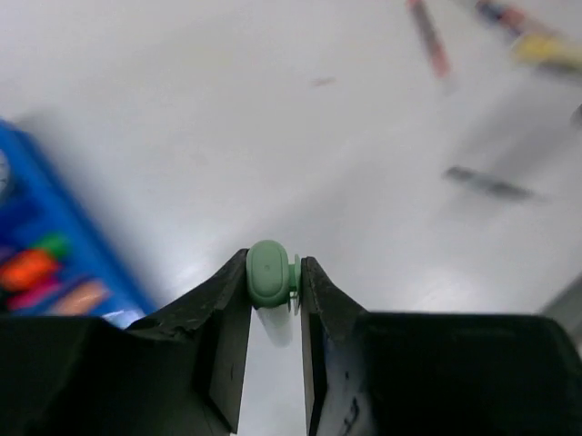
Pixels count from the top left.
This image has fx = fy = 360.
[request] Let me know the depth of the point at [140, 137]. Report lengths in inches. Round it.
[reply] 15 in, roughly.
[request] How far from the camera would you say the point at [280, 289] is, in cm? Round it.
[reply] Close to 12 cm.
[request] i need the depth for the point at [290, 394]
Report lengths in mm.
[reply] Looks like 381 mm.
